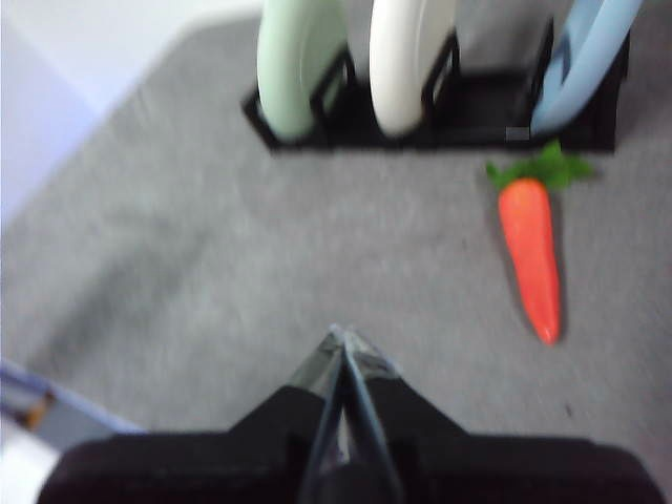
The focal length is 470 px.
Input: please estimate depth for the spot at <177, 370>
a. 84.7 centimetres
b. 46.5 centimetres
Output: b
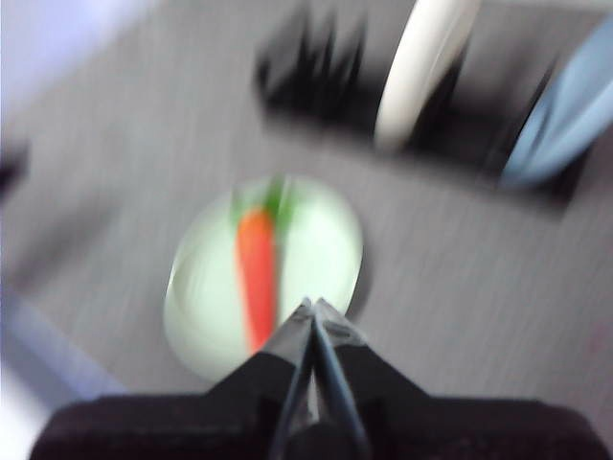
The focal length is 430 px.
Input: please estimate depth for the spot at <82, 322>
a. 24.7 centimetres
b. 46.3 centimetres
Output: b
